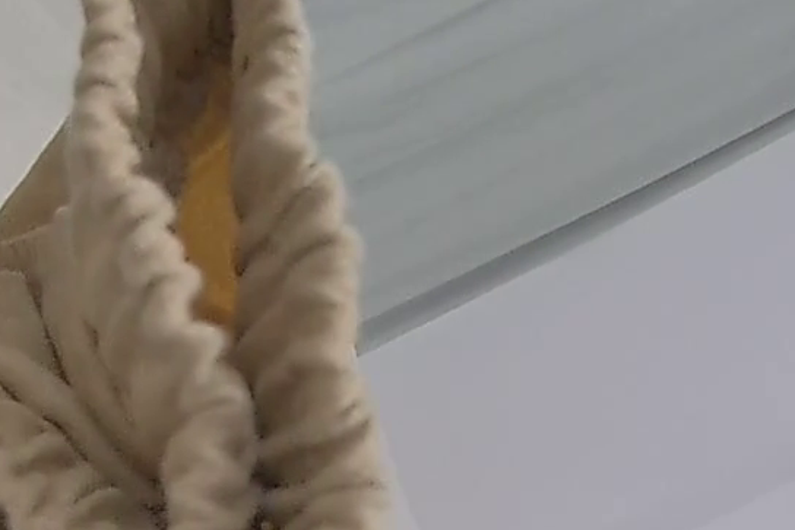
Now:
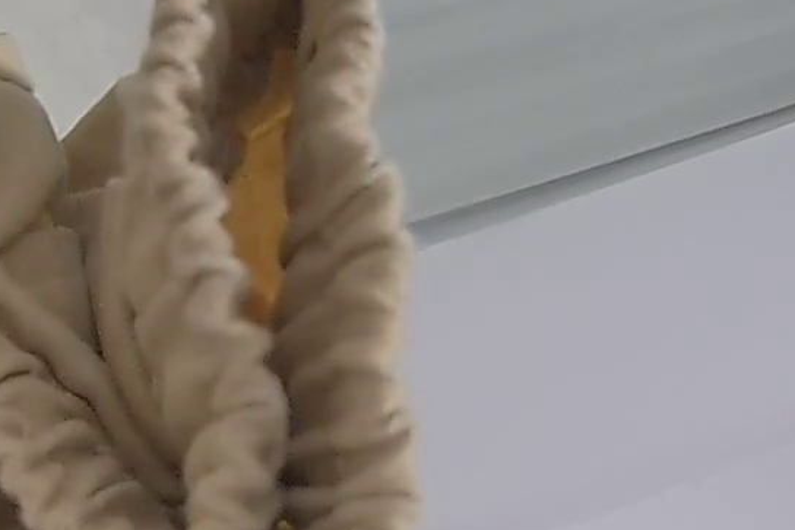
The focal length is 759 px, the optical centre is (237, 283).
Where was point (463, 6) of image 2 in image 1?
[521, 43]
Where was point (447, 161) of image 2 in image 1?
[527, 191]
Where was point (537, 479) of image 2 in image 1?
[663, 486]
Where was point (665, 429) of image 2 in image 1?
[784, 419]
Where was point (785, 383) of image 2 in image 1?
out of view
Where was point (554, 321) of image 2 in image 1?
[659, 328]
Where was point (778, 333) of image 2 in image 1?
out of view
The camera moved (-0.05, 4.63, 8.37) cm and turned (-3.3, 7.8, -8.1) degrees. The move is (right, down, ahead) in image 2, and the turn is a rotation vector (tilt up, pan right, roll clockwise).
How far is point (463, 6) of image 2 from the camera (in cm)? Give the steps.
In image 1: (521, 43)
Lens distortion: too large to triangulate
Depth ≈ 144.9 cm
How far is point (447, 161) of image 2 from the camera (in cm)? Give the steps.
In image 1: (527, 191)
Lens distortion: too large to triangulate
Depth ≈ 185.7 cm
